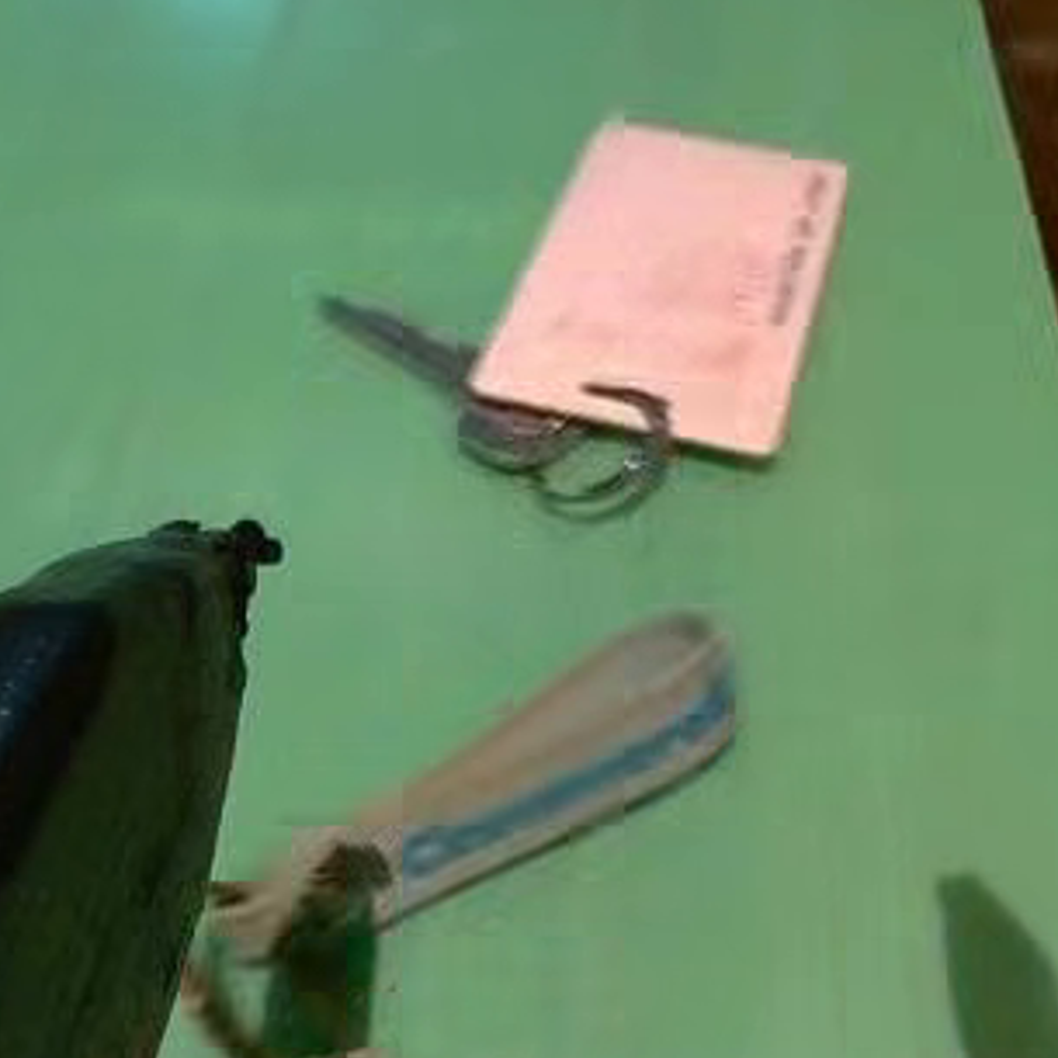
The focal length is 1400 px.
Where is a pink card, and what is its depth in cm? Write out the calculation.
Position in the image: (674, 279)
Endpoints: (534, 250), (815, 315)
Apparent span = sqrt((815 - 534)^2 + (315 - 250)^2) = 288 px
True span: about 4.8 cm
Depth = focal length * true span / apparent span = 1400 * 4.8 / 288 = 23.3 cm
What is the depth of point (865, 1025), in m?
0.154
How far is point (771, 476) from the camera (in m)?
0.207
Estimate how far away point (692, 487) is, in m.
0.205
